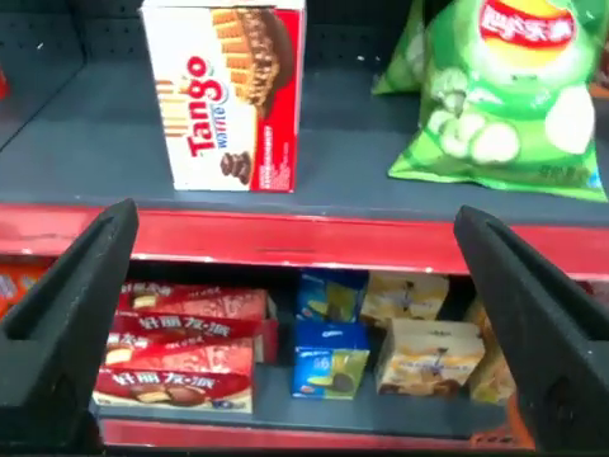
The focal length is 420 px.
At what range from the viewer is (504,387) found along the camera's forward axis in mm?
681

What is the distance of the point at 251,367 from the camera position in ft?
1.94

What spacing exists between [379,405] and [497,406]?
0.632 ft

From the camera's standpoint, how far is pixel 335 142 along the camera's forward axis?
1.318ft

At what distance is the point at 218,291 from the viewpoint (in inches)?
25.84

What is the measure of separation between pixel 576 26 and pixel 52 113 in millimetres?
488

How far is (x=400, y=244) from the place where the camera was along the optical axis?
0.34 m

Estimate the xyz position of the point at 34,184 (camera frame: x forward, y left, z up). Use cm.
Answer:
(32.6, 22.3, 3.6)

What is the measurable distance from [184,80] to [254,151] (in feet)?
0.23

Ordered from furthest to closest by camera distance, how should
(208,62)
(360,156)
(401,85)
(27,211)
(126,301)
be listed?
(126,301) > (401,85) > (360,156) > (27,211) > (208,62)

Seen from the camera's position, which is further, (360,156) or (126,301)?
(126,301)

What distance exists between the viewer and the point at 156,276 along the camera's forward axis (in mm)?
716

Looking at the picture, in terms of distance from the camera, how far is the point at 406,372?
25.45 inches

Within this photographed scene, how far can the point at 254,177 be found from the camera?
32.4 cm

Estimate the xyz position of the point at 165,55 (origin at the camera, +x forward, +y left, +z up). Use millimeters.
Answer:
(257, 88, 110)

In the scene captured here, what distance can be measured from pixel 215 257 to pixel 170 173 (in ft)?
0.28

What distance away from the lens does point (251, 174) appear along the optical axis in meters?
0.32

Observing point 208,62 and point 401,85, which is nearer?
point 208,62

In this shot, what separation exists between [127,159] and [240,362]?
0.34 meters

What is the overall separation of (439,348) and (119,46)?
23.77 inches

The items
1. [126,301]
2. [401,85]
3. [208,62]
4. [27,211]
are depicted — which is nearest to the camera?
[208,62]

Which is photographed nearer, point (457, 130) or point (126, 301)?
point (457, 130)

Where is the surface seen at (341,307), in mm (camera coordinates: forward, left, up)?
(742, -64, -140)
